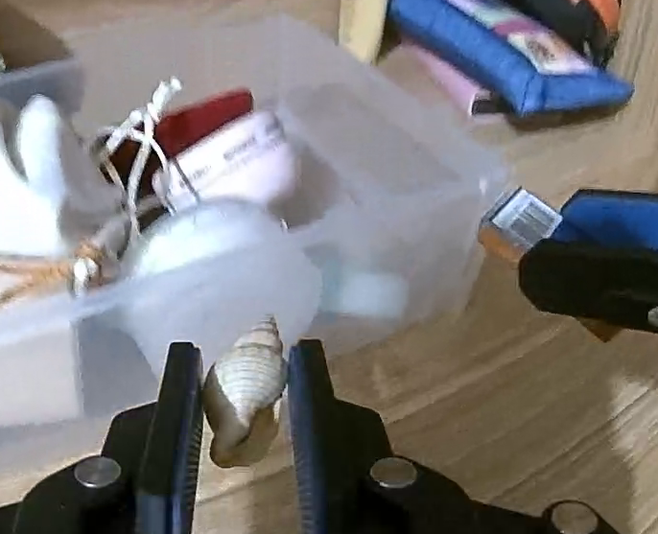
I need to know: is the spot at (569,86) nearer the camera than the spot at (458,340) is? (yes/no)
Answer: No
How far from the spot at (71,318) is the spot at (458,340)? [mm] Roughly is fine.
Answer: 152mm
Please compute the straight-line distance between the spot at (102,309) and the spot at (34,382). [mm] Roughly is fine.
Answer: 33mm
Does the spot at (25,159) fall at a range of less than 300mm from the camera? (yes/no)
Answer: Yes
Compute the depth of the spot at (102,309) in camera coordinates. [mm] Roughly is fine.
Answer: 146mm
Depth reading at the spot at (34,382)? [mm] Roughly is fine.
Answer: 150mm
